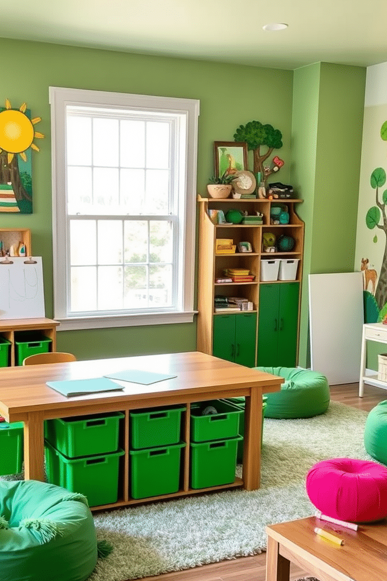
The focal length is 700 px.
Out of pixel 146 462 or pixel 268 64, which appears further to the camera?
pixel 268 64

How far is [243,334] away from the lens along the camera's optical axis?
6439mm

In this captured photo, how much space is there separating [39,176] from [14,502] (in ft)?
10.7

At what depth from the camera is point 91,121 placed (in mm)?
5873

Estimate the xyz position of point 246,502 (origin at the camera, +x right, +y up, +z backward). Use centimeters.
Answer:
(28, -112, -367)

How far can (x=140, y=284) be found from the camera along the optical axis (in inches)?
246

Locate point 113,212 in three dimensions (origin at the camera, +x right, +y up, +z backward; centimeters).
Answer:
(-69, 67, -605)

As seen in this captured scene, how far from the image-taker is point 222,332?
6.34 m

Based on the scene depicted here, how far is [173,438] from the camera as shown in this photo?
144 inches

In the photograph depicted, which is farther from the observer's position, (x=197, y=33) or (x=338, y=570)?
(x=197, y=33)

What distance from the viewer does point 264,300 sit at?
21.4 feet

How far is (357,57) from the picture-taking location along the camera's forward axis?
245 inches

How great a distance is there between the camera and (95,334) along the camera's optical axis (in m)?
5.96

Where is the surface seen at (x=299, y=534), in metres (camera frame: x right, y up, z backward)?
(0.40, -0.91, -2.59)

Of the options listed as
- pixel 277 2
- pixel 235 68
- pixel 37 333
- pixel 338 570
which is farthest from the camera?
pixel 235 68

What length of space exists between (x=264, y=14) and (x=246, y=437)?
9.38 ft

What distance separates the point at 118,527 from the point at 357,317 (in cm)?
402

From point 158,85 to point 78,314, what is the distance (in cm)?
207

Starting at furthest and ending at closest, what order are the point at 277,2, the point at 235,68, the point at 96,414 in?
the point at 235,68 > the point at 277,2 > the point at 96,414

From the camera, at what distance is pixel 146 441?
11.7ft

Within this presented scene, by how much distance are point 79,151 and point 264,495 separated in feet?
11.0

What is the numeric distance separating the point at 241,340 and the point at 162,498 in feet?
9.59

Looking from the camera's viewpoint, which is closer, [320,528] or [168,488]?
[320,528]
